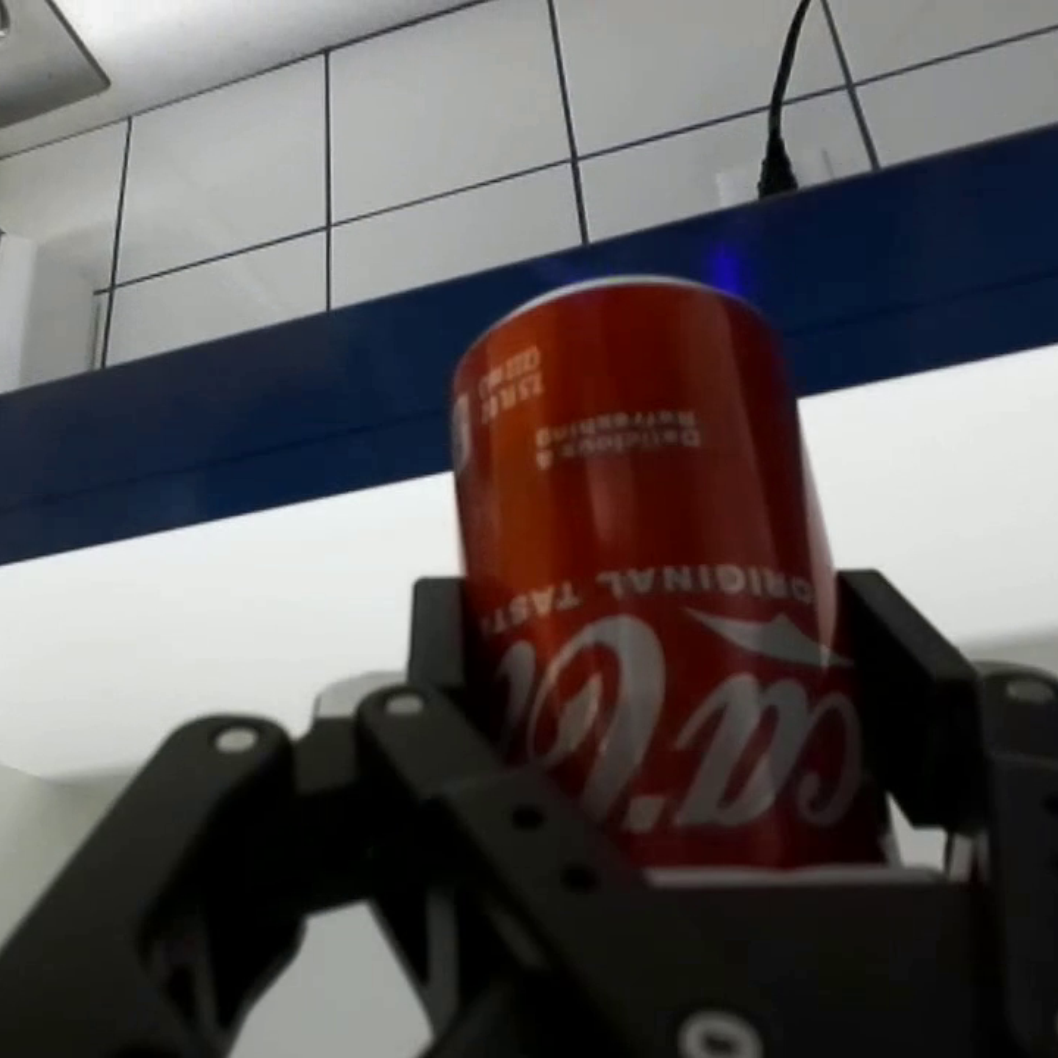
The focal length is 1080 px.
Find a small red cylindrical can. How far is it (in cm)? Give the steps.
Position in the image: (648, 563)
Edges: (479, 628), (828, 552)
Apparent span = √((828 − 479)² + (628 − 552)²) = 357 px
Physical span ≈ 4.9 cm
Distance = focal length × physical span ÷ apparent span = 1080 × 4.9 ÷ 357 = 14.8 cm
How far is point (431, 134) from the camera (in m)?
0.855
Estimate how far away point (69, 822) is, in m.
0.668
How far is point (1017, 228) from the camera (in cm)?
30.3
